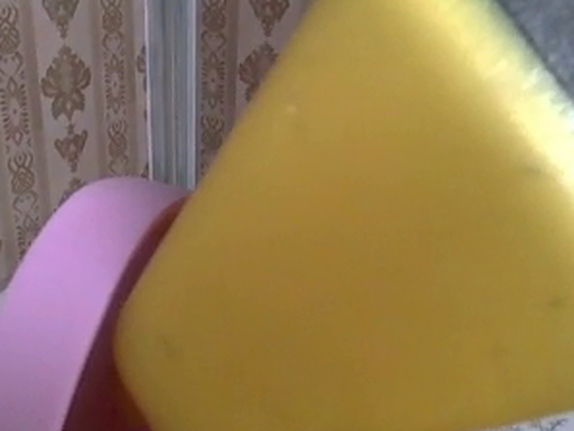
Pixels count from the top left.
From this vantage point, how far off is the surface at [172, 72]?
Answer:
That's 87.1 cm.
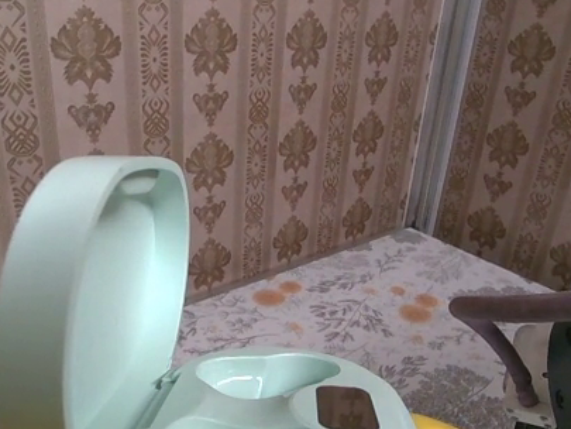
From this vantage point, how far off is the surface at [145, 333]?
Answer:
That's 9.5 cm.
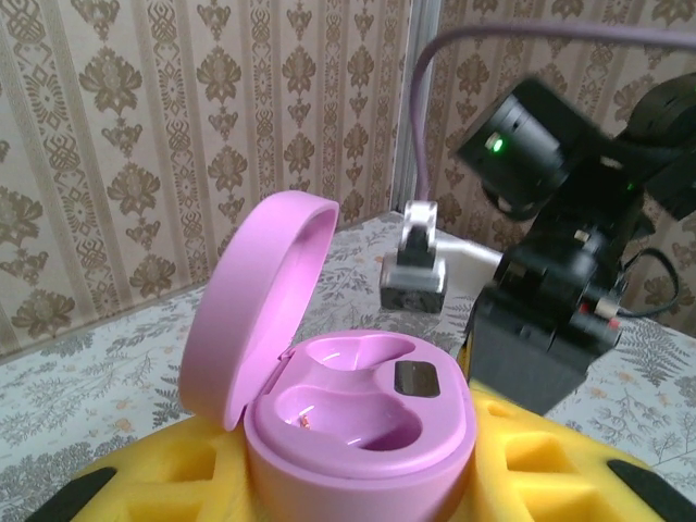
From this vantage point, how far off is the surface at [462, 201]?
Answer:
That's 89.4 cm.
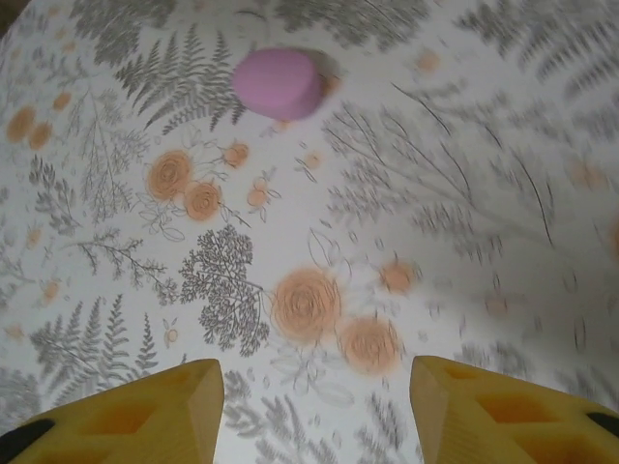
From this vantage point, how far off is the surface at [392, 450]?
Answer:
That's 17.7 cm.
